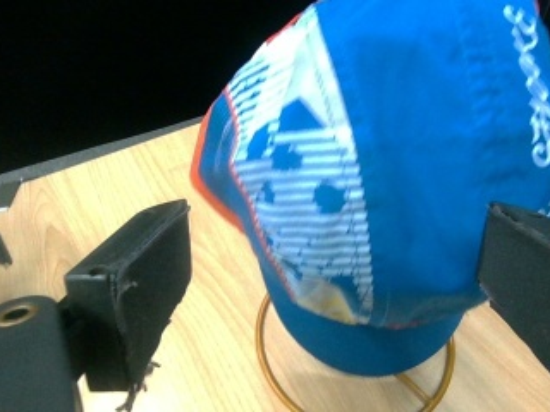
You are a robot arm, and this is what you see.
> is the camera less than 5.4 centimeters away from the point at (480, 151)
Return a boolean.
False
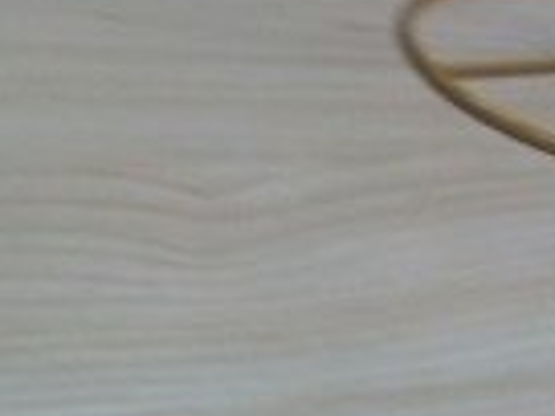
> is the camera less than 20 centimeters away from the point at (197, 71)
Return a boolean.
False
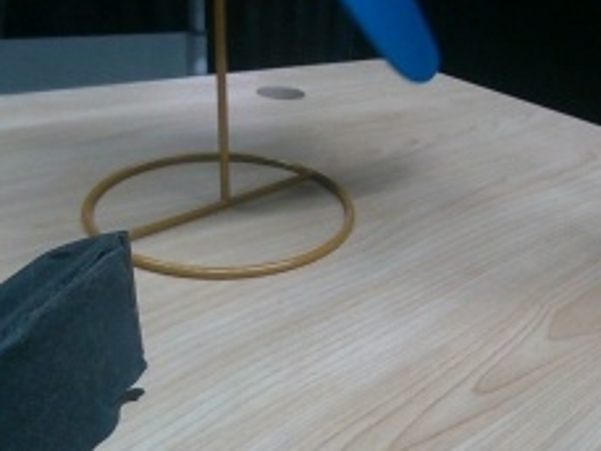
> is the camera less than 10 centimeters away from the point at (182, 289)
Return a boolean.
False
